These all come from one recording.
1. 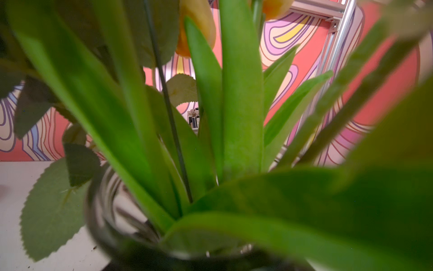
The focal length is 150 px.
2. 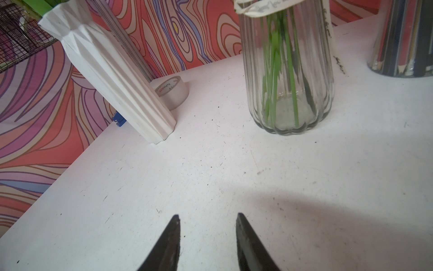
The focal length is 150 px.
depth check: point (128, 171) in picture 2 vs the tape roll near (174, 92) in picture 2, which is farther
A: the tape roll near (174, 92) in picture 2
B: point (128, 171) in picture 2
A: the tape roll near (174, 92) in picture 2
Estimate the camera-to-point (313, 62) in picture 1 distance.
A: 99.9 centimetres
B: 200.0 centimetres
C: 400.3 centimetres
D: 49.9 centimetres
D: 49.9 centimetres
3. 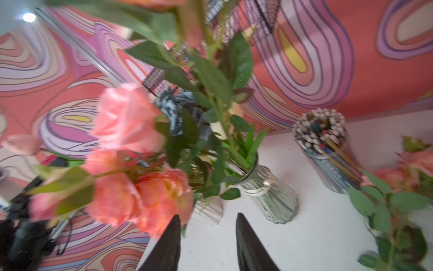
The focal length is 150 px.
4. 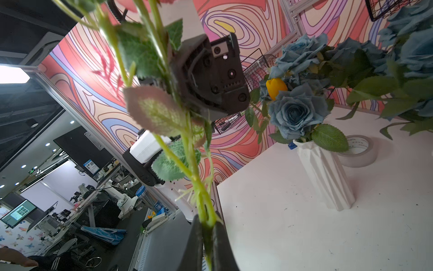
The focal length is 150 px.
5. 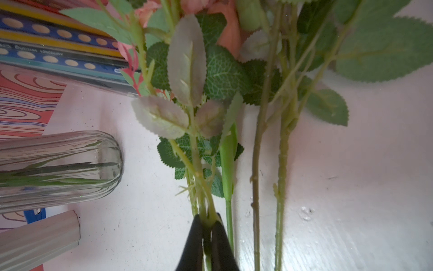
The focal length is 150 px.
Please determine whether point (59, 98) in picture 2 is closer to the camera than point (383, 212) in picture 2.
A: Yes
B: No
B: No
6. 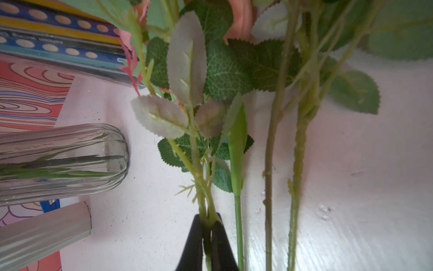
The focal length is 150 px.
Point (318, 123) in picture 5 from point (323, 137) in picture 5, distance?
0.9 centimetres.
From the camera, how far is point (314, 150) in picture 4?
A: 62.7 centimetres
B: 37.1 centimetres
B: 37.1 centimetres
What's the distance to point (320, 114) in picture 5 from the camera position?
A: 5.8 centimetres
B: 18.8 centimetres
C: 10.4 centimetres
C: 10.4 centimetres
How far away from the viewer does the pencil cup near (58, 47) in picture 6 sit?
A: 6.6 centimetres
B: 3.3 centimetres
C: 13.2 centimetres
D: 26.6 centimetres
C: 13.2 centimetres
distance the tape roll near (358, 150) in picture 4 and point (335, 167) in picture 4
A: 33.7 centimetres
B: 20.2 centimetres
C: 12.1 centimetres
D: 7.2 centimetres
B: 20.2 centimetres
